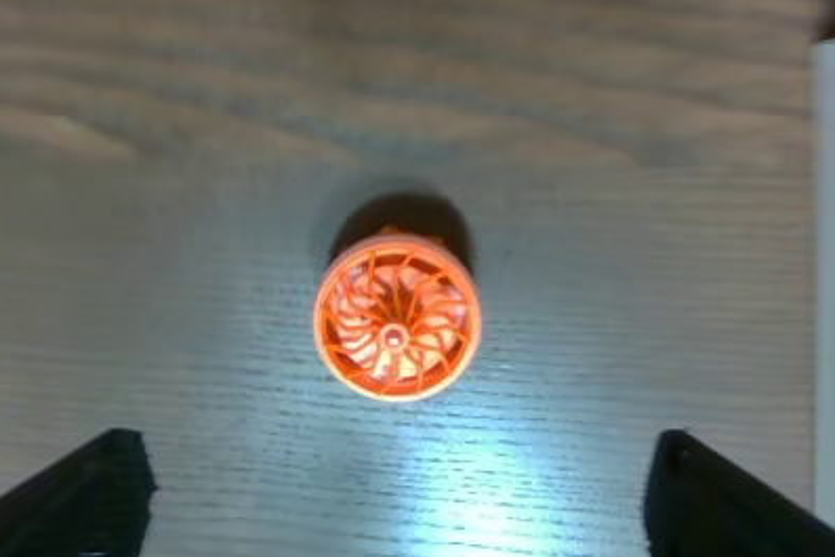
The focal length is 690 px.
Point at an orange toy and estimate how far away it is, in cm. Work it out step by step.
Location: (396, 301)
Edge pixels: (314, 316), (480, 316)
Size in pixels = 480 - 314 = 166 px
True size ≈ 5.0 cm
Distance = focal length · true size / size in pixels = 690 · 5.0 / 166 = 20.8 cm
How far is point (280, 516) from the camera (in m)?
0.248
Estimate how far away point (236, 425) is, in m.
0.242
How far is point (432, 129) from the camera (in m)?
0.219
